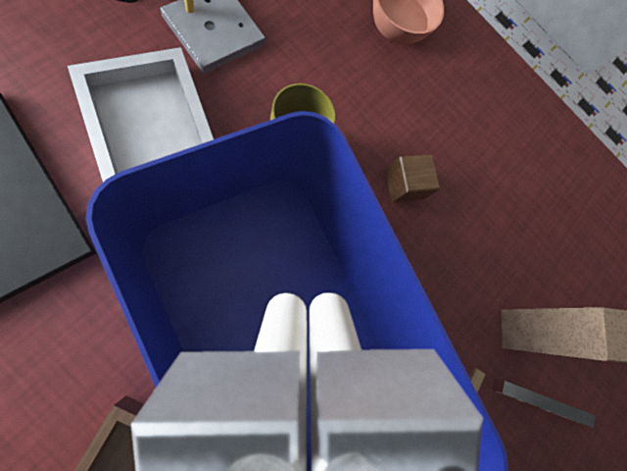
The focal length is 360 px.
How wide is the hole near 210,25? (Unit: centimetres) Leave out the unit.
0.9
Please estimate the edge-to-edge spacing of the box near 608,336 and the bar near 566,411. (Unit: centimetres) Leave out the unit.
2.5
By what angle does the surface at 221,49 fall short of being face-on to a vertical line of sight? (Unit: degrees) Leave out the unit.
0
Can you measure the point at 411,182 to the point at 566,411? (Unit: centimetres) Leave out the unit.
22.1
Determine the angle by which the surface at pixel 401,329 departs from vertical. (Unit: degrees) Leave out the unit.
0
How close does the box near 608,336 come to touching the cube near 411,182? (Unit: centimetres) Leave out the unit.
11.4
